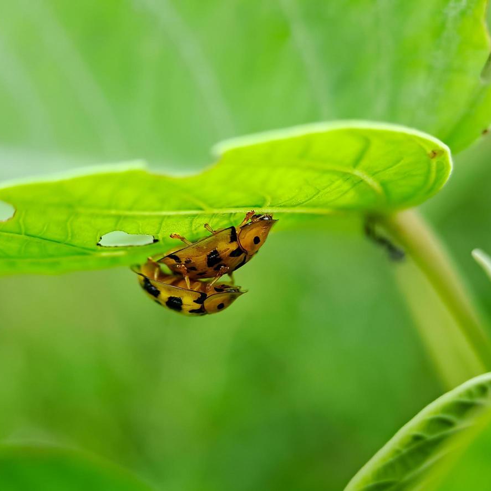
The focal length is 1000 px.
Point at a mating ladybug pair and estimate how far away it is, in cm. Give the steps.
Pixel: (204, 267)
Edge pixels: (154, 299), (276, 221)
Span in the image = √((276 − 154)² + (299 − 221)²) = 145 px
True span ≈ 1.6 cm
Depth = focal length × true span / span in the image = 1000 × 1.6 / 145 = 11.0 cm
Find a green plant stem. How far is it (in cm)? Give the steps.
Pixel: (445, 291)
Edge pixels: (402, 212), (483, 371)
Span in the image = √((483 − 402)² + (371 − 212)²) = 178 px
True span ≈ 1.9 cm
Depth = focal length × true span / span in the image = 1000 × 1.9 / 178 = 10.7 cm
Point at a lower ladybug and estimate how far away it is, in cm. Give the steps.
Pixel: (182, 293)
Edge pixels: (131, 268), (233, 302)
Span in the image = √((233 − 131)² + (302 − 268)²) = 108 px
True span ≈ 1.2 cm
Depth = focal length × true span / span in the image = 1000 × 1.2 / 108 = 11.1 cm
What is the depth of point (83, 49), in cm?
10.8
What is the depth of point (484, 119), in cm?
9.5
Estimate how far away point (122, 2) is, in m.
0.11
